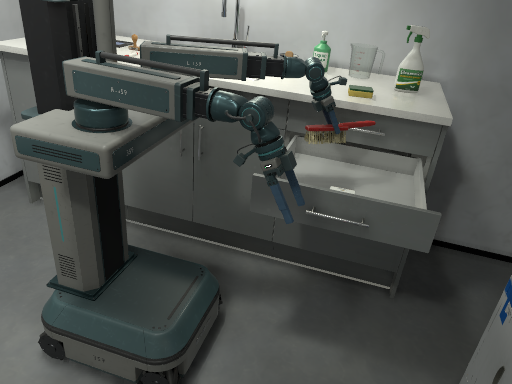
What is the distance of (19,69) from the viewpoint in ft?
6.778

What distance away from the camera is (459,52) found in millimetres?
1977

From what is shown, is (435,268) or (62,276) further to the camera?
(435,268)

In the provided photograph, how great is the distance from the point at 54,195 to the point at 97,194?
12.7 centimetres

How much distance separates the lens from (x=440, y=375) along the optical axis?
1629mm

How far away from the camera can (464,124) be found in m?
2.108

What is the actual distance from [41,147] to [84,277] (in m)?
0.603

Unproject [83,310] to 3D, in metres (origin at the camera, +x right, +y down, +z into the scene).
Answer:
(-0.590, 0.405, 1.427)

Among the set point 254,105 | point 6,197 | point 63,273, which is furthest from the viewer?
point 6,197

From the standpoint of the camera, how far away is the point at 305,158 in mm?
1820

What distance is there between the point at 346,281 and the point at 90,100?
4.979 feet

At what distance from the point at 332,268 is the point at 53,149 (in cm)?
148.7

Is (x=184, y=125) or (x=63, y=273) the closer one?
(x=184, y=125)

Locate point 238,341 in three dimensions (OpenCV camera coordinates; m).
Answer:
(-0.071, 0.606, 1.692)

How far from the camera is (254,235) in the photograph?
207.9cm

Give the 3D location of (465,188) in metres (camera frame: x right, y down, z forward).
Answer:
(1.128, -0.019, 2.246)

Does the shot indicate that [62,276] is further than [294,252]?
No

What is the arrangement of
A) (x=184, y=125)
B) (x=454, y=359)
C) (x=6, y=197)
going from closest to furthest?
(x=184, y=125)
(x=454, y=359)
(x=6, y=197)

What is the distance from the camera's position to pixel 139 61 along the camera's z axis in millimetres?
960

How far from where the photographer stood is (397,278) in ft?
6.368

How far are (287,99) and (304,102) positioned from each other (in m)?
0.072

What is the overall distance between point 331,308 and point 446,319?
52.7 centimetres

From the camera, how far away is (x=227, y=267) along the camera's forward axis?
209.7 cm
